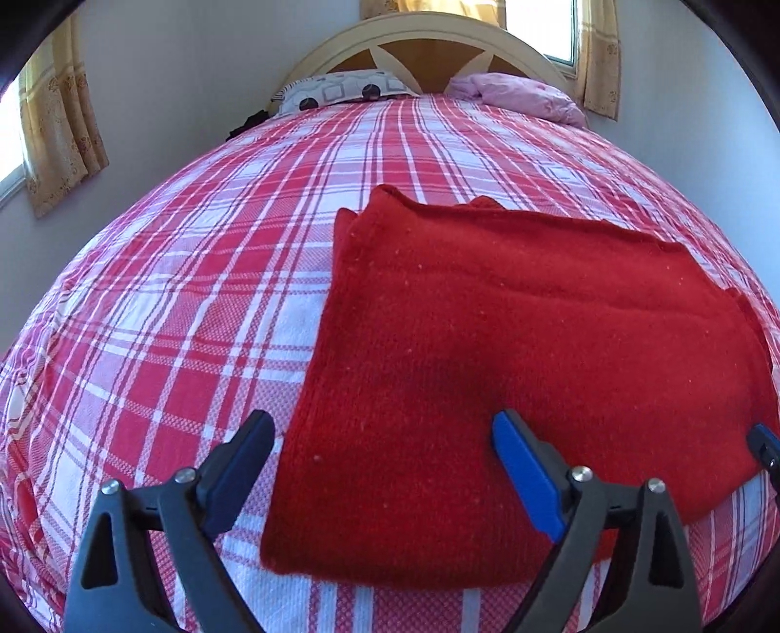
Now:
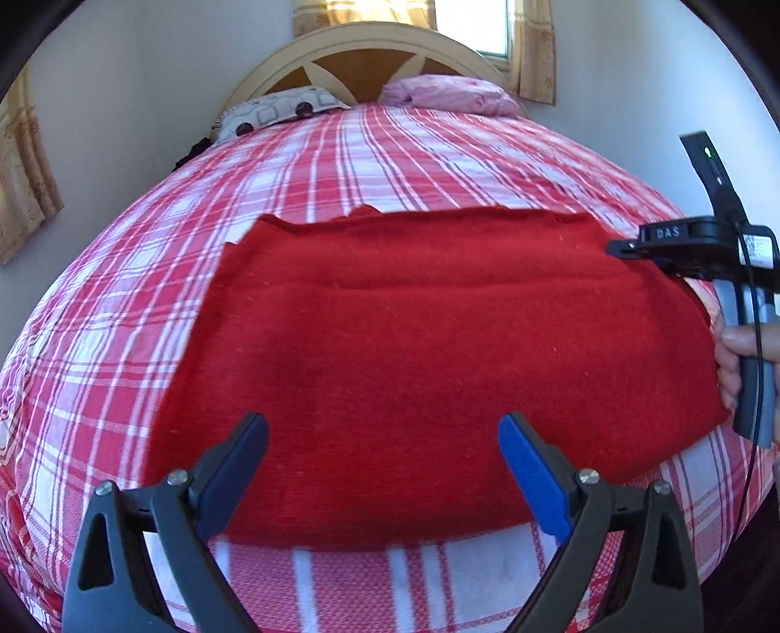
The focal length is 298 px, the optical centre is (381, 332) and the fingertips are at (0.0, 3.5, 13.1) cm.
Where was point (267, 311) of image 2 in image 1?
[433, 303]
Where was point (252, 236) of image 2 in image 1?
[376, 208]
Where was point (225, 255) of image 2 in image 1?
[350, 224]
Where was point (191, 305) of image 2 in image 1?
[288, 277]
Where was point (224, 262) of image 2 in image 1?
[353, 231]
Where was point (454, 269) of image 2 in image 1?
[600, 286]
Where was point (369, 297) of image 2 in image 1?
[539, 304]
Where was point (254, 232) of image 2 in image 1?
[376, 203]
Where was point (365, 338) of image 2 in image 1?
[549, 352]
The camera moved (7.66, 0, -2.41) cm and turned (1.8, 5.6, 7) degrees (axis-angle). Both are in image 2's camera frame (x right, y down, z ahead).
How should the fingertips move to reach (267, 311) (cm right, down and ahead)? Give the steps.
Match in image 1: (433, 303)
Lens distortion: small
Corrected for the turn = (433, 303) rotated by (-1.8, -5.6, -7) degrees = (400, 308)
Shift in x = 400 - 267 = 133 px
Pixels from centre = 400 - 381 = 19 px
Depth = (focal length * move right - pixels from centre * move ahead) / shift = (298 * 7.66 - 19 * (-2.41)) / 133 = (2282.68 - (-45.79)) / 133 = 2328.47 / 133 = 17.5 cm
Right of the camera ≈ -7.1 cm
Down from the camera ≈ -1.3 cm
From the fingertips = (right, down, depth) - fingertips = (-7.1, -1.3, 17.5) - (0.0, 3.5, 13.1) = (-7.1, -4.8, 4.4) cm
Would closing now pinch that exact spot? no
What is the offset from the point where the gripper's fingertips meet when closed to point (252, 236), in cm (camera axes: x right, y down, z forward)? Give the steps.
Match in image 1: (376, 208)
Lens distortion: too large to triangulate
Estimated depth ≈ 23.0 cm
Right of the camera ≈ -11.1 cm
Down from the camera ≈ -8.3 cm
From the fingertips = (right, down, depth) - fingertips = (-11.1, -8.3, 23.0) - (0.0, 3.5, 13.1) = (-11.1, -11.8, 9.9) cm
Would closing now pinch that exact spot? no
